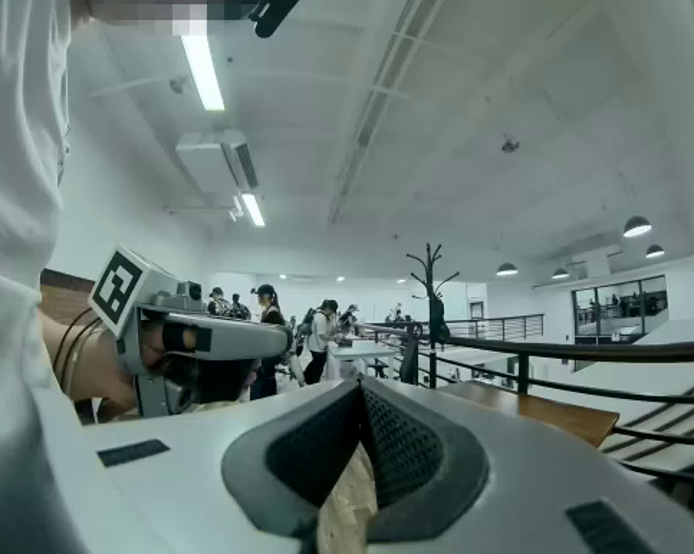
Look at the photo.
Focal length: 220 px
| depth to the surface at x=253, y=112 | 2.1 m |
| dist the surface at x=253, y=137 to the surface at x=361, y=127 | 1.4 m |
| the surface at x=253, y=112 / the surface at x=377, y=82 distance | 1.5 m |
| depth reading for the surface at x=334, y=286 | 5.6 m |
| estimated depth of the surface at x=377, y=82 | 1.7 m |
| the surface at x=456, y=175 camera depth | 3.4 m |
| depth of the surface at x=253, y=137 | 2.5 m |
